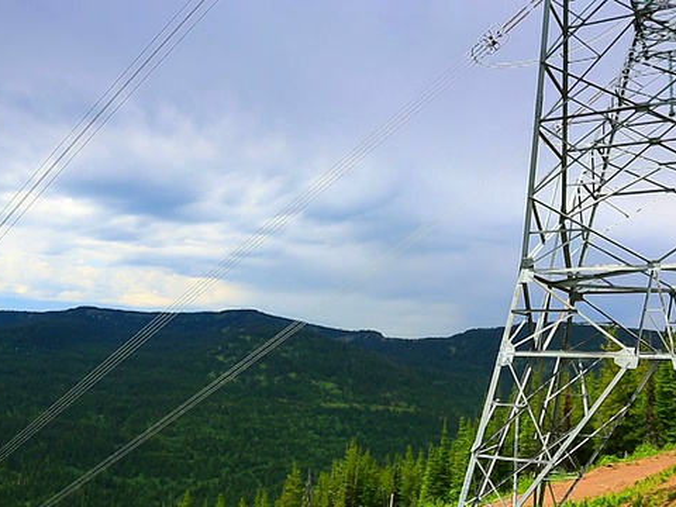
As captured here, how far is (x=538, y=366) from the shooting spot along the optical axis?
31.4ft

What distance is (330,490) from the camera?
178ft

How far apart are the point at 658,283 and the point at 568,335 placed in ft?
8.30

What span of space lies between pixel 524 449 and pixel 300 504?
26.0 meters

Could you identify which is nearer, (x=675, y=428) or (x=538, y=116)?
(x=538, y=116)

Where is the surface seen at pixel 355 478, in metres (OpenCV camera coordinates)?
(1.60, 20.01, 51.18)

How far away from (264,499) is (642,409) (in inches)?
1515

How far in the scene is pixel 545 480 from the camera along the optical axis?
382 inches

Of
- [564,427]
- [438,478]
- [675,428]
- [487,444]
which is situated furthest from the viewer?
[438,478]

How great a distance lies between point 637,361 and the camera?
8.16 m

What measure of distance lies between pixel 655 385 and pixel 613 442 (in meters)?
4.92

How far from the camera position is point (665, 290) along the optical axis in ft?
31.4

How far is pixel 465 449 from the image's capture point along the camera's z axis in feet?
151

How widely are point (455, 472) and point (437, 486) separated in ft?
13.1

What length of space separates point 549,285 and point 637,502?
6571 millimetres

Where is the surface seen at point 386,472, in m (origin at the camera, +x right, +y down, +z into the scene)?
(4.82, 21.58, 56.59)

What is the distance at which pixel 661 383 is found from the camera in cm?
3646

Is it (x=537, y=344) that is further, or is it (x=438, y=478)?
(x=438, y=478)

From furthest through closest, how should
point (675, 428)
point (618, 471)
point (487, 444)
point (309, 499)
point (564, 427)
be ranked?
1. point (309, 499)
2. point (675, 428)
3. point (618, 471)
4. point (564, 427)
5. point (487, 444)

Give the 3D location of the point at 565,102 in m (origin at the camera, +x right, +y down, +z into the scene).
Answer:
(4.16, -2.77, 10.47)

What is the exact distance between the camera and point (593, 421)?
37.2 metres

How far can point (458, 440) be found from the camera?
50542mm

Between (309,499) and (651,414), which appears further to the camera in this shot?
(309,499)
